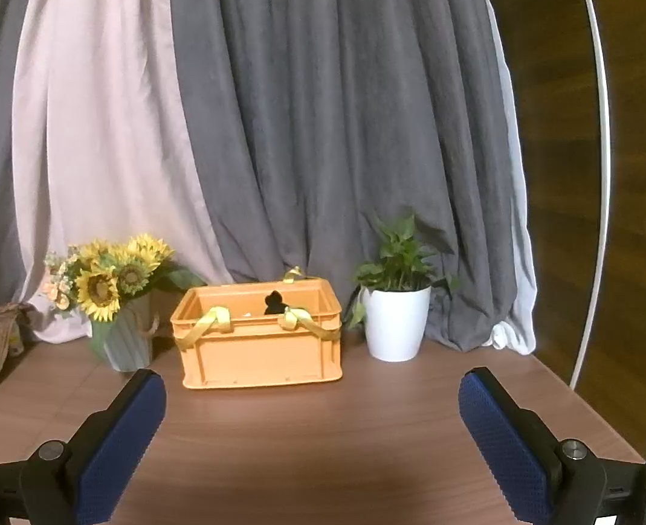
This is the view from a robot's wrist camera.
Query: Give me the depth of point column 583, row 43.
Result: 41.9 centimetres.
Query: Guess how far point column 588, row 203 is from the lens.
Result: 49.7 centimetres.
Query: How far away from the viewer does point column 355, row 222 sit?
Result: 77.3 centimetres.
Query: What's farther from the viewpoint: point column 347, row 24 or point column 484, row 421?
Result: Point column 347, row 24.
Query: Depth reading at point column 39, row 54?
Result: 59.2 centimetres.
